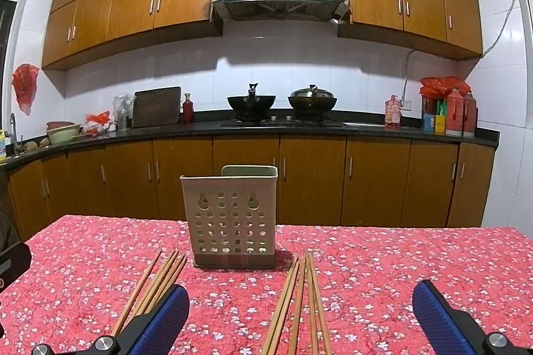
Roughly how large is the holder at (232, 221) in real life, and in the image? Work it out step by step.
Actual span ≈ 15.7 cm
Edges: (229, 165), (229, 268)
Span in pixels = 268 - 165 = 103 px
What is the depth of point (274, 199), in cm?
36.3
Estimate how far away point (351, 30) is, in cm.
159.9
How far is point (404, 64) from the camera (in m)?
1.88
